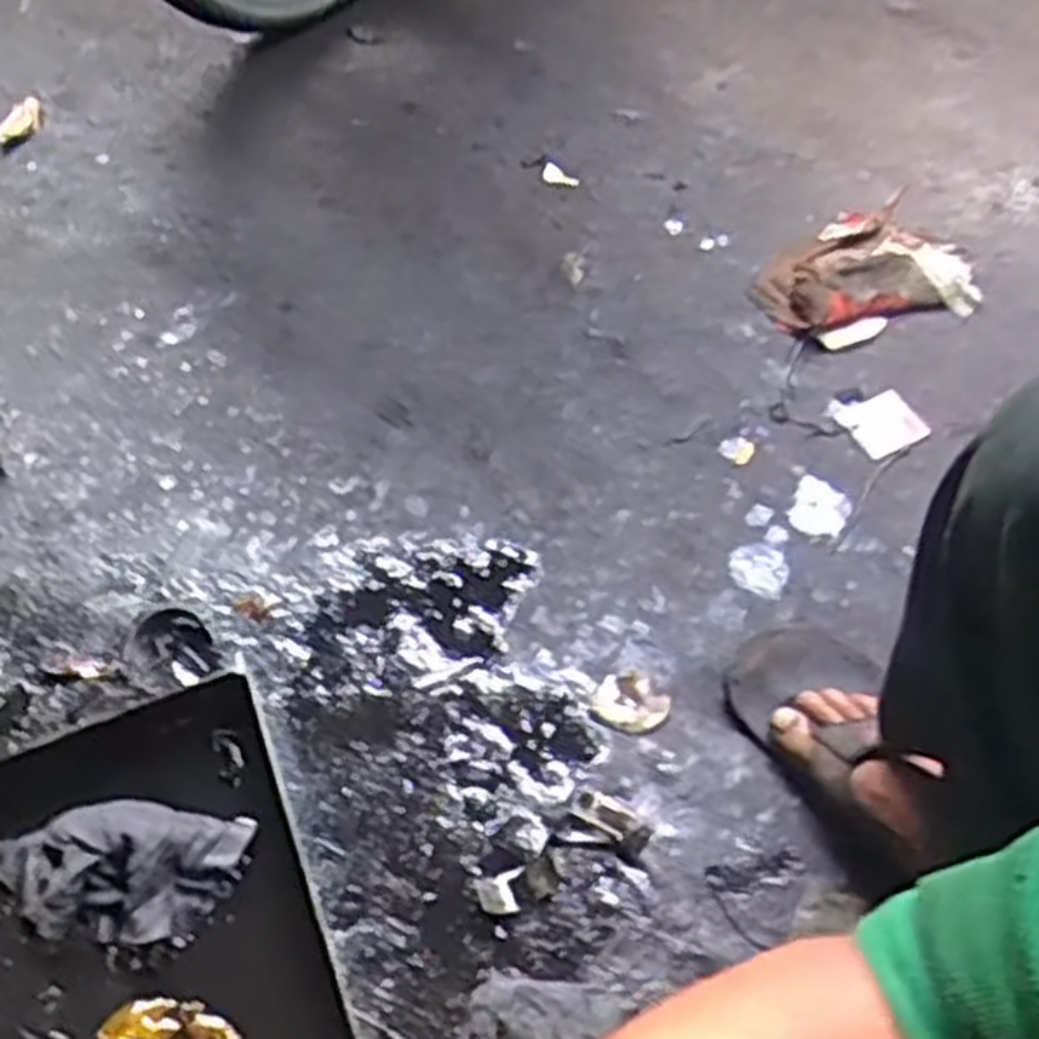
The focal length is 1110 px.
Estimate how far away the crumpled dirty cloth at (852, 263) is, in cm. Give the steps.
Opposite edges: (772, 322), (956, 246)
Physical span ≈ 19.6 cm
Span in pixels = sqrt((956 - 772)^2 + (322 - 246)^2) = 199 px
Depth = focal length * physical span / span in pixels = 1110 * 19.6 / 199 = 109.3 cm
